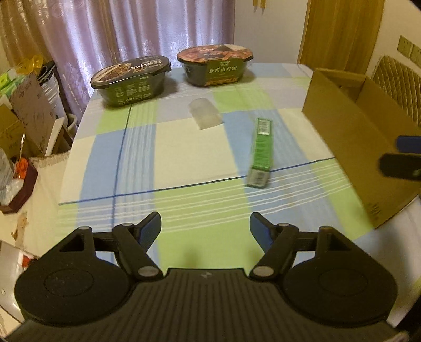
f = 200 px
Q: I need to know which of the cardboard box at pixel (350, 136) and the curtain at pixel (147, 29) is farther from the camera.
A: The curtain.
Q: Does the green box at pixel (261, 151) measure wider than 2.1cm across?
A: Yes.
Q: Which of the two, the checked tablecloth at pixel (184, 147) or the green box at pixel (261, 151), is further from the camera?
A: The checked tablecloth.
